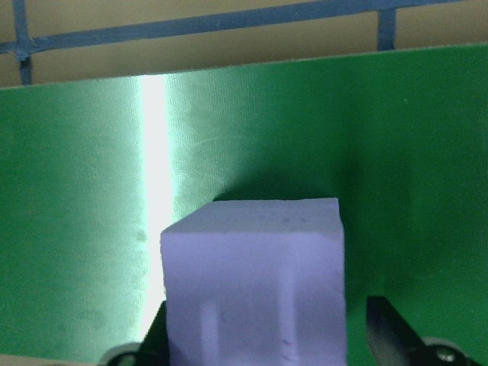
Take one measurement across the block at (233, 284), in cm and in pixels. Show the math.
True size ≈ 5.9 cm
Endpoints: (165, 286), (344, 281)
Size in the image = √((344 − 165)² + (286 − 281)²) = 179 px
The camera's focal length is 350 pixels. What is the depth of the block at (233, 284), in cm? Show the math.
Distance = focal length × true size / size in the image = 350 × 5.9 / 179 = 11.5 cm
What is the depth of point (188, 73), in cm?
16.0
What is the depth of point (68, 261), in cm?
18.7
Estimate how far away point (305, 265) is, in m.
0.111
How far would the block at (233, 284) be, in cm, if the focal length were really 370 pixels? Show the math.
Distance = focal length × true size / size in the image = 370 × 5.9 / 179 = 12.2 cm
